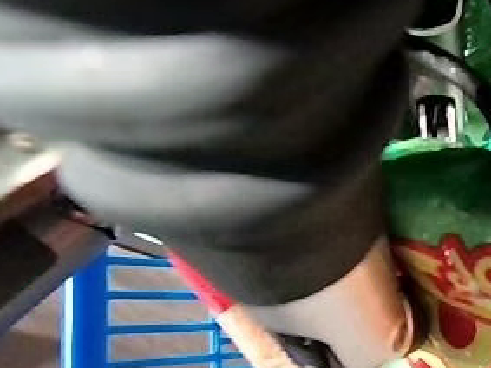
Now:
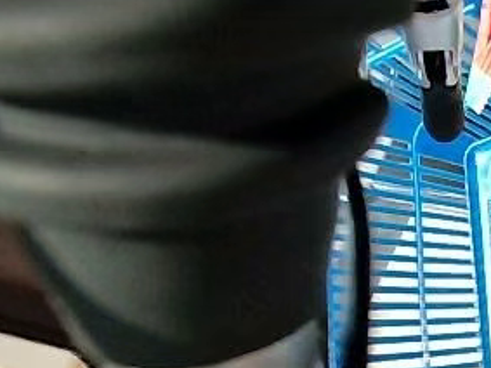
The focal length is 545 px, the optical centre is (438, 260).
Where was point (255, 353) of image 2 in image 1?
moved
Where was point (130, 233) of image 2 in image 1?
moved
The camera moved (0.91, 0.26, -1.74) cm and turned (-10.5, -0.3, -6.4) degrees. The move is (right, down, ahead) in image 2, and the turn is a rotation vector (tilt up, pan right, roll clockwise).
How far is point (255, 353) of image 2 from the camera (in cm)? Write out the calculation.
Same point in image 1: it moved, so can't triangulate
Depth ≈ 9.0 cm
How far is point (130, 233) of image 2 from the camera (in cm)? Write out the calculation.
Same point in image 1: it moved, so can't triangulate
Depth ≈ 6.9 cm
